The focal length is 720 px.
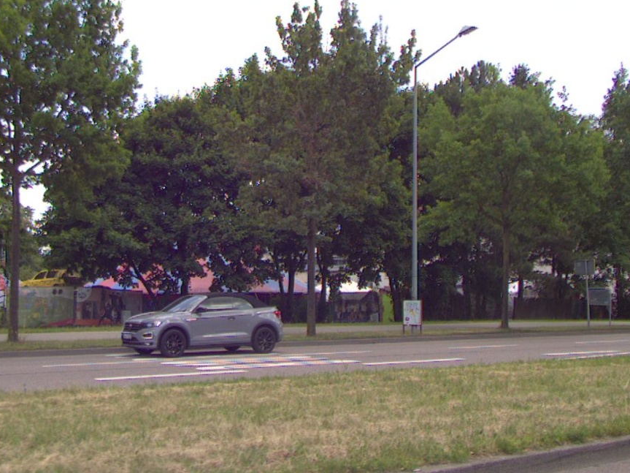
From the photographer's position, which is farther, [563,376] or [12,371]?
[12,371]

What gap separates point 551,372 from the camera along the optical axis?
34.4 feet

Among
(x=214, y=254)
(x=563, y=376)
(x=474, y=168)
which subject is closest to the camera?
(x=563, y=376)

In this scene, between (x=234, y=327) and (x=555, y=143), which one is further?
(x=555, y=143)

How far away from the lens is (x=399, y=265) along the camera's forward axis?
40037mm

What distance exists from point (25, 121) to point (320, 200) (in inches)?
384

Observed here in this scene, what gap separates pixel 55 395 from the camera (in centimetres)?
753

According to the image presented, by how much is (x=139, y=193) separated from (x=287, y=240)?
25.4 feet

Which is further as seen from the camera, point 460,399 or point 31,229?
point 31,229

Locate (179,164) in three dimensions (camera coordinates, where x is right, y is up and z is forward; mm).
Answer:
(-6123, 3112, 32178)

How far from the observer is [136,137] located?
111 feet

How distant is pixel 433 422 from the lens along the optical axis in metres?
6.35

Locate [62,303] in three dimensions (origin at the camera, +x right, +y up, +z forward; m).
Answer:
(-11.76, -2.97, 32.16)

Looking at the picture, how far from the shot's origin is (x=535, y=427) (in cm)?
631

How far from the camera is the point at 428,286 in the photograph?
4321 cm

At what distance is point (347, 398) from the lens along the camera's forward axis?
7.87 meters

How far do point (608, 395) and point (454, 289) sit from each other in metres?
39.6

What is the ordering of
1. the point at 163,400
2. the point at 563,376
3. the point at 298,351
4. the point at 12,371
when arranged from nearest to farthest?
the point at 163,400, the point at 563,376, the point at 12,371, the point at 298,351

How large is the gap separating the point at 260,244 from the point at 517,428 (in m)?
28.1

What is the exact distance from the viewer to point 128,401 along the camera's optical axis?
7.05m

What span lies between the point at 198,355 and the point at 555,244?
3669cm

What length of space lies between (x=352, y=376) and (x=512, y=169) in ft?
63.5

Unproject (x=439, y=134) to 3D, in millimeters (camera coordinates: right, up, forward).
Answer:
(4505, 3592, 27978)
